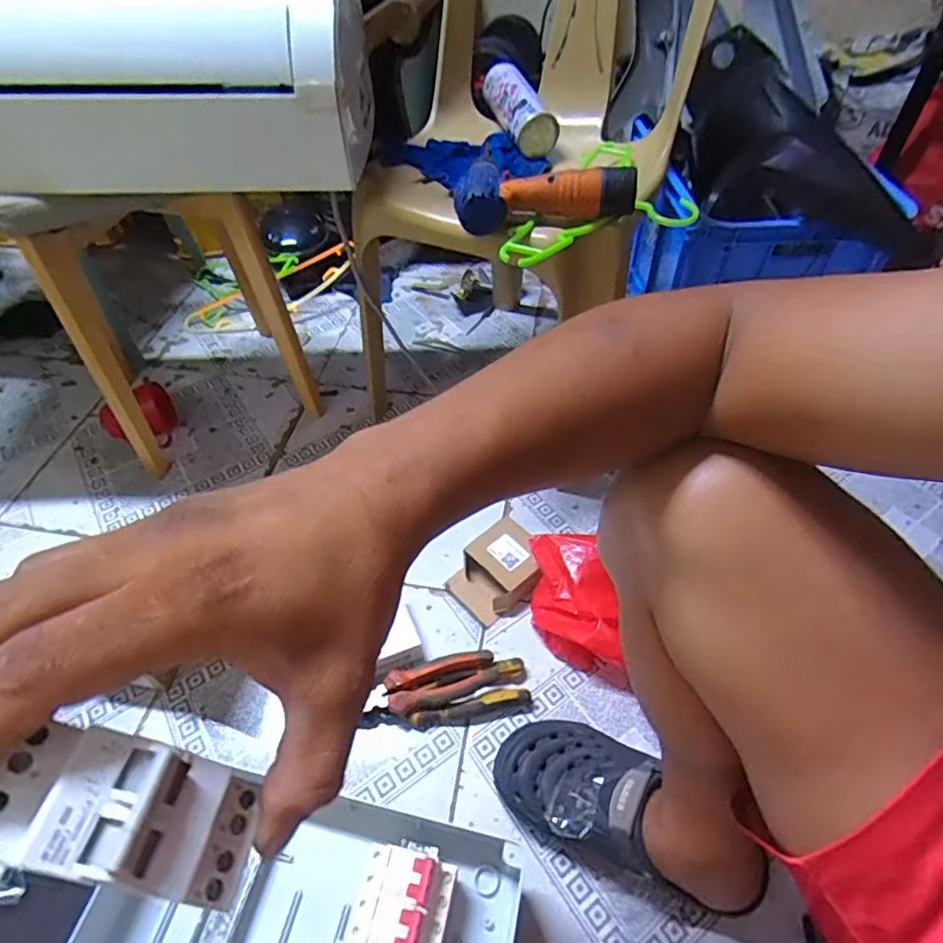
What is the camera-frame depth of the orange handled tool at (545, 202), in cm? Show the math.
Edges: (453, 197), (636, 197)
True size across the line of sight ≈ 20.7 cm
Size in pixels = 636 − 453 = 183 px
Focal length ≈ 580 px
Distance = focal length × true size ÷ size in pixels = 580 × 20.7 ÷ 183 = 65.6 cm
